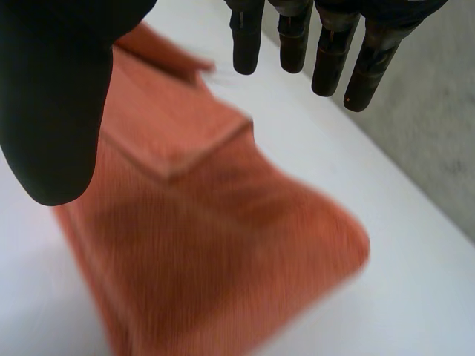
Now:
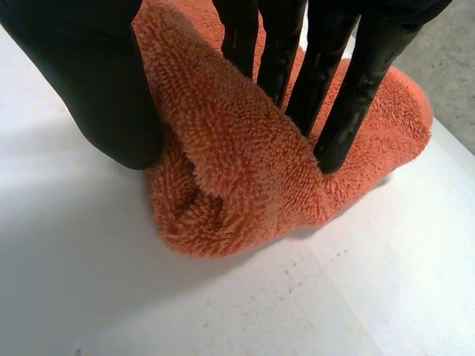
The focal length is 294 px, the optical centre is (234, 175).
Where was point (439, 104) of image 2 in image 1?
[415, 170]
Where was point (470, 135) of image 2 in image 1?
[444, 200]
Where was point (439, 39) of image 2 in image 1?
[410, 111]
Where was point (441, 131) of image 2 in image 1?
[416, 199]
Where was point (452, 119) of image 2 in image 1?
[427, 184]
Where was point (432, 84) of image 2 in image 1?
[407, 150]
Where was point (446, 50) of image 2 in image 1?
[417, 122]
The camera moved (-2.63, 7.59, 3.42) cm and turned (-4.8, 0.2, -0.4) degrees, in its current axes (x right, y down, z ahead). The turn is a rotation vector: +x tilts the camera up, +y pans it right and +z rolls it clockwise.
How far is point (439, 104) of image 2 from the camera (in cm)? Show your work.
In image 1: (415, 170)
Lens distortion: small
Without the rotation = (415, 170) rotated by (4.8, -0.2, 0.4) degrees = (415, 147)
Parallax in y = 147 − 104 = 43 px
Pixels from centre = 147 − 175 = -28 px
Depth = (focal length × move down − pixels from centre × move ahead) ÷ parallax = (294 × 7.59 − (-28) × 3.42) ÷ 43 = (2231.46 − (-95.76)) ÷ 43 = 2327.22 ÷ 43 = 54.1 cm
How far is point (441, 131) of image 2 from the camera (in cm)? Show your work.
In image 1: (416, 199)
Lens distortion: small
Without the rotation = (416, 199) rotated by (4.8, -0.2, 0.4) degrees = (414, 176)
Parallax in y = 176 − 131 = 45 px
Pixels from centre = 176 − 175 = 1 px
Depth = (focal length × move down − pixels from centre × move ahead) ÷ parallax = (294 × 7.59 − 1 × 3.42) ÷ 45 = (2231.46 − 3.42) ÷ 45 = 2228.04 ÷ 45 = 49.5 cm
